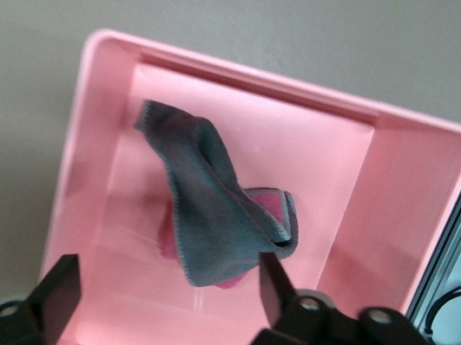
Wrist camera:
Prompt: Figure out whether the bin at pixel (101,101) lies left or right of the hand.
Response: left

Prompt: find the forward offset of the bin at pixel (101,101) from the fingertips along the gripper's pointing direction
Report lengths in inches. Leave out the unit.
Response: 3.3

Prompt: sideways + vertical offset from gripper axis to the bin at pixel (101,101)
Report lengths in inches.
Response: 2.1 to the left, 3.0 up

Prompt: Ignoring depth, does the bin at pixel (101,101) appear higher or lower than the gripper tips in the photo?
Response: higher

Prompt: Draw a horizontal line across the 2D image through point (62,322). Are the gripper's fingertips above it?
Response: yes

